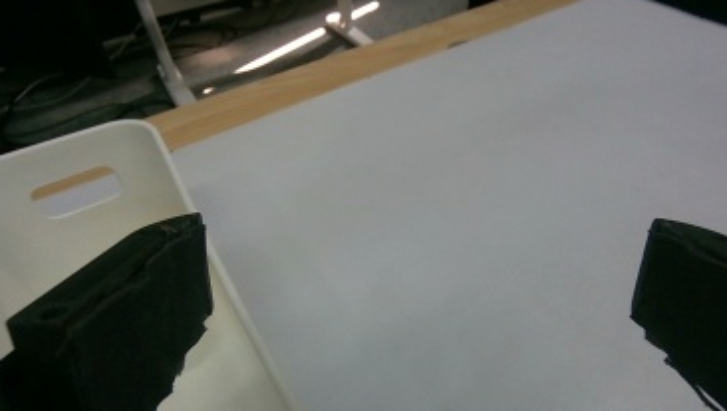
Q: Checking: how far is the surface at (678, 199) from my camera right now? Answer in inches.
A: 12 inches
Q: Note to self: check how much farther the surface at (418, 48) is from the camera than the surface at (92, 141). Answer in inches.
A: 12 inches
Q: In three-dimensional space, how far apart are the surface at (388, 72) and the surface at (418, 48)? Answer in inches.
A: 4 inches
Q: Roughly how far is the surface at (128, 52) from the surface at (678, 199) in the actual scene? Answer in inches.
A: 82 inches
